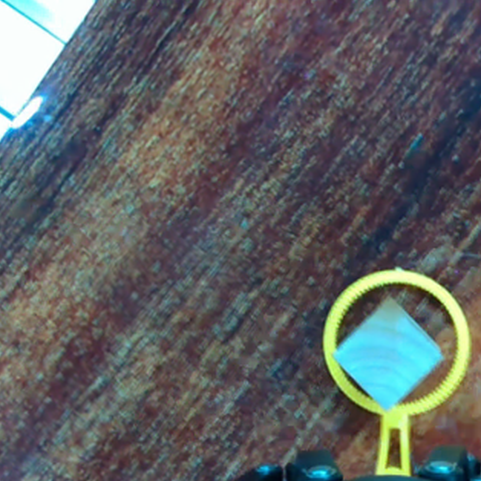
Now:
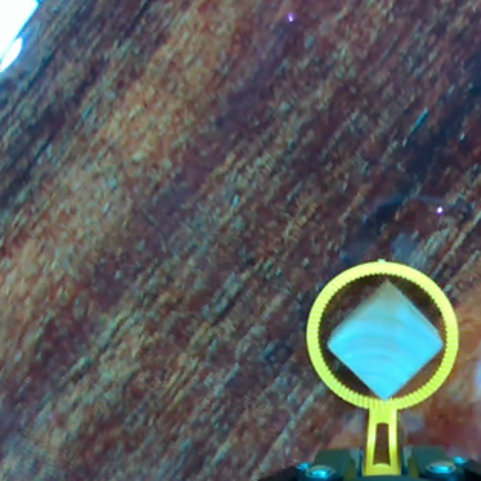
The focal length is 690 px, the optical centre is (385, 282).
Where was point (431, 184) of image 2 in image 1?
[427, 204]
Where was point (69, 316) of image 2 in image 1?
[89, 336]
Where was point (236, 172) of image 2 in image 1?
[244, 196]
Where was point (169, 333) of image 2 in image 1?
[181, 351]
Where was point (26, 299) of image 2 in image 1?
[48, 320]
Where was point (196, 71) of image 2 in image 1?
[208, 103]
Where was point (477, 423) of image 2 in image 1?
[480, 438]
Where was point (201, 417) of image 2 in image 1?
[212, 435]
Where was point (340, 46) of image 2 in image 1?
[340, 78]
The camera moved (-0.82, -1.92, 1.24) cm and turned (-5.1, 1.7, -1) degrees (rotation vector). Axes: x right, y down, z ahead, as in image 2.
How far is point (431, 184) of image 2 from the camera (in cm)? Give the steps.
Same point in image 1: (427, 204)
Lens distortion: small
Without the rotation = (427, 204) rotated by (5.1, -1.7, 1) degrees = (409, 142)
Shift in y = 142 - 184 = -42 px
Pixels from centre = 142 - 282 = -140 px
Depth = (focal length × move down - pixels from centre × move ahead) / shift = (690 × (-1.92) - (-140) × 1.24) / (-42) = (-1324.8 - (-173.6)) / (-42) = -1151.2 / (-42) = 27.4 cm
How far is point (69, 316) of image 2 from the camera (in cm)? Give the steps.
Same point in image 1: (89, 336)
Lens distortion: small
Without the rotation = (89, 336) rotated by (5.1, -1.7, 1) degrees = (65, 269)
Shift in y = 269 - 316 = -47 px
Pixels from centre = 269 - 282 = -13 px
Depth = (focal length × move down - pixels from centre × move ahead) / shift = (690 × (-1.92) - (-13) × 1.24) / (-47) = (-1324.8 - (-16.12)) / (-47) = -1308.68 / (-47) = 27.8 cm
